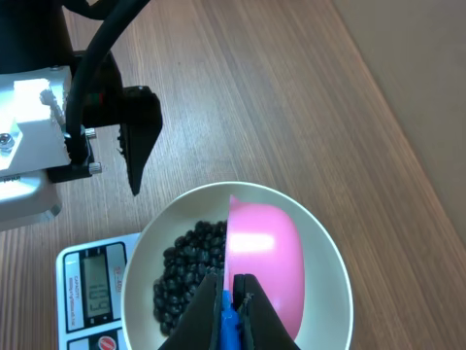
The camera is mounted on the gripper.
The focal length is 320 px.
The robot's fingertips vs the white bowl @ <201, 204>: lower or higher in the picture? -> lower
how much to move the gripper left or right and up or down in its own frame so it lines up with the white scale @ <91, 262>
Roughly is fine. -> left: 5 in, down: 5 in
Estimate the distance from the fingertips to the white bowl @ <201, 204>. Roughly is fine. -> around 7 in
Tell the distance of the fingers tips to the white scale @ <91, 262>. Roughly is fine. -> around 9 in
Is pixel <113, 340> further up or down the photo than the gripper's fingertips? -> down
